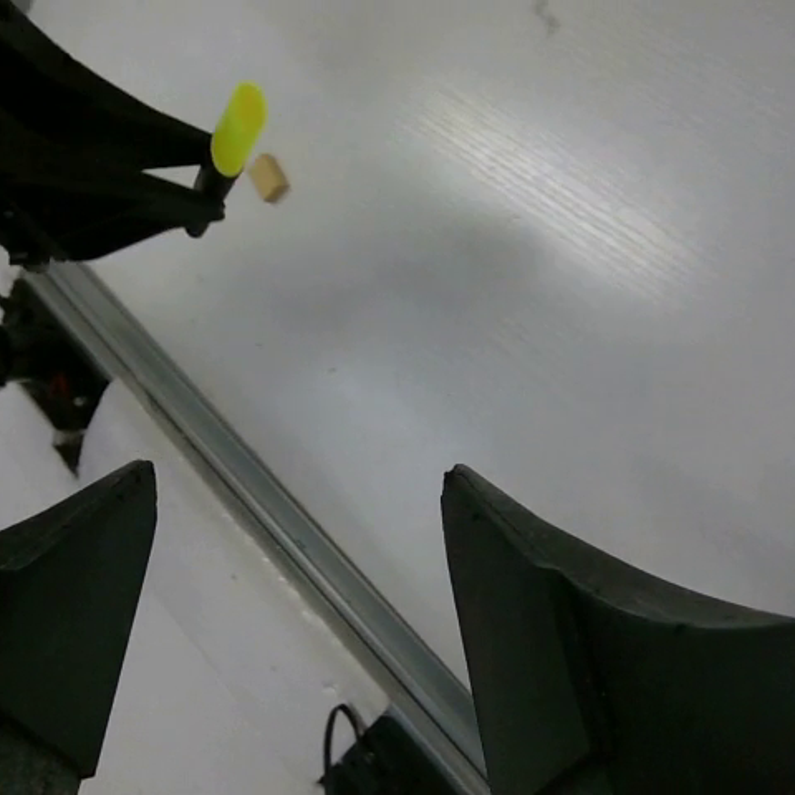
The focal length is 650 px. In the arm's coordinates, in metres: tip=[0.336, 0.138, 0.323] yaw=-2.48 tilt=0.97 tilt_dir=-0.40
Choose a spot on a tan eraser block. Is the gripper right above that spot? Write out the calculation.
Tan eraser block: at (265, 173)
Where the gripper would land: (605, 395)
Error right in the image ≈ -0.257 m
Error up in the image ≈ 0.168 m
Image right, in the arm's axes = (cos(yaw), sin(yaw)) = (cos(-2.48), sin(-2.48)) = (-0.789, -0.614)
Image up, in the arm's axes = (-sin(yaw), cos(yaw)) = (0.614, -0.789)
Move = error right × image right + error up × image up = -0.257 × (-0.789, -0.614) + 0.168 × (0.614, -0.789) = (0.306, 0.025) m
Goal = tip + move = (0.336, 0.138) + (0.306, 0.025) = (0.642, 0.163) m
Length of the move = √(0.306² + 0.025²) = 0.307 m
Lined up (within 0.02 m)? 0.307 ≥ 0.02, so no
